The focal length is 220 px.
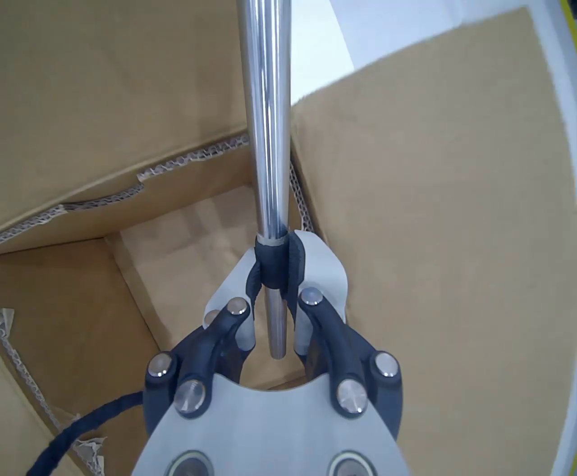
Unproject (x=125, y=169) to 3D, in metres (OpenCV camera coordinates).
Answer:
(-0.082, -0.035, 0.108)

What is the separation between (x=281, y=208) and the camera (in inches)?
3.91

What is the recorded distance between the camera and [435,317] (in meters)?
0.116

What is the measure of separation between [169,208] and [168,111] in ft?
0.521

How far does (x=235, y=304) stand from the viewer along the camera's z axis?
84mm

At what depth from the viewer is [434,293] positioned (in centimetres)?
11.3

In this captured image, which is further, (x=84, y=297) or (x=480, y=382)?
(x=84, y=297)

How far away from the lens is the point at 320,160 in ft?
0.372

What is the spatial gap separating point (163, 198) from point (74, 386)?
17.5 cm

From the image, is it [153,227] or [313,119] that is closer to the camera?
[313,119]

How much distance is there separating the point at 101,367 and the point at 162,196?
0.181 meters

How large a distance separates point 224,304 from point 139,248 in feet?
0.795

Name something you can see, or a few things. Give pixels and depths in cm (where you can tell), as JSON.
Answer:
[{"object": "black cable", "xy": [67, 442]}, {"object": "polished metal rod", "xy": [264, 112], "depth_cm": 7.6}]

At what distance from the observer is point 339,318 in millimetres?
79

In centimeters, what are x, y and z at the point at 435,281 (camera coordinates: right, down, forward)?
(8.1, 2.3, 11.2)

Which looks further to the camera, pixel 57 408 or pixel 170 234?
pixel 170 234

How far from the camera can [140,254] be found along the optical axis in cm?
27.2

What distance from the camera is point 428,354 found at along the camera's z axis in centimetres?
12.2
